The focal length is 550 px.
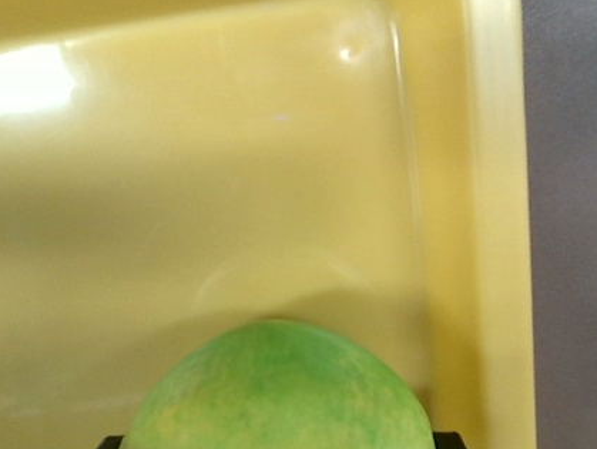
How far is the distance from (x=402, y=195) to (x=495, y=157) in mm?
33

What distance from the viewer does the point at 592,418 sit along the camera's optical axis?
0.584 ft

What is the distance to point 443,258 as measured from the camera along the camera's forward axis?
0.484 feet

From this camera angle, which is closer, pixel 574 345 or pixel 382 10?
pixel 382 10

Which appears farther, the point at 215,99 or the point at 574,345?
the point at 574,345

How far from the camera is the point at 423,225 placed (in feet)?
0.503

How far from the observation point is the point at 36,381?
17.0 centimetres

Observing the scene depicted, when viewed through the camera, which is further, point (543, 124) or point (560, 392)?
point (560, 392)

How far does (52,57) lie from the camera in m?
0.146

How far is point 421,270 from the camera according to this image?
15.6 centimetres

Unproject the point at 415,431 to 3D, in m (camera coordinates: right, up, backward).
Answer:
(0.027, -0.048, -0.124)

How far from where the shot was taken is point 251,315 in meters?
0.163

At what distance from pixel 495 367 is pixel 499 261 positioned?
0.093ft

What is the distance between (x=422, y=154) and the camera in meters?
0.148

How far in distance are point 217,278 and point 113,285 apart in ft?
0.100

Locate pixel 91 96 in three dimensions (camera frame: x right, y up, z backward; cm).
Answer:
(-5.4, 3.4, -14.9)

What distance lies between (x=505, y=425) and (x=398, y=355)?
36mm

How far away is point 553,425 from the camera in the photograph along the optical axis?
0.179 m

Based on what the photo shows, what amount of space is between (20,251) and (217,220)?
0.058m

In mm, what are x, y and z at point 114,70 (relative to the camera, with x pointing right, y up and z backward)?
(-48, 40, -147)
